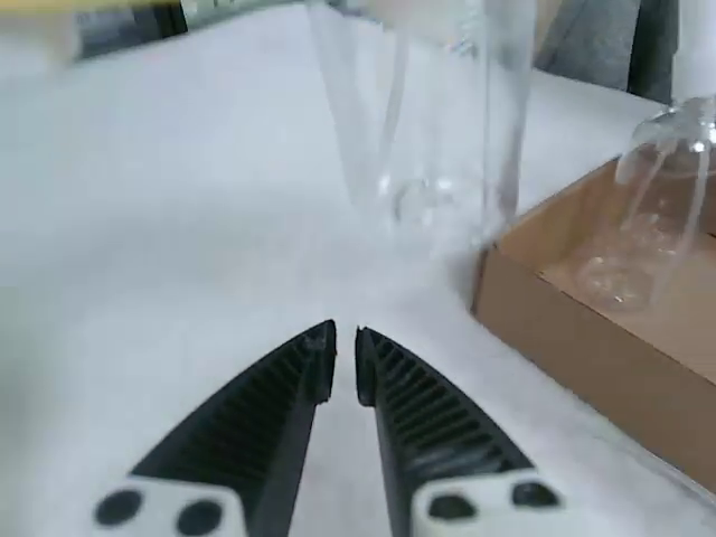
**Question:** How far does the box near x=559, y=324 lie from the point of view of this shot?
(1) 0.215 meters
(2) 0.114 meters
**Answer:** 1

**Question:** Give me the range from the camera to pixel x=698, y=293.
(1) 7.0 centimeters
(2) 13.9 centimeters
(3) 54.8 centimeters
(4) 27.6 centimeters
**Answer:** 4

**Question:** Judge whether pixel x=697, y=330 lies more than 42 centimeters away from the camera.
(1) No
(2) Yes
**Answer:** 1

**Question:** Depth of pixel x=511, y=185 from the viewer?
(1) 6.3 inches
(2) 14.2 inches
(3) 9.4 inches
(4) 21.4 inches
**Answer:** 2

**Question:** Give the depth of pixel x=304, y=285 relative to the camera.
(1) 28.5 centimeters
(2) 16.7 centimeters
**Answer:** 1

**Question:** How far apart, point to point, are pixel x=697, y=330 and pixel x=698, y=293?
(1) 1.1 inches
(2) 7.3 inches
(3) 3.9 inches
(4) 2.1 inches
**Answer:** 1

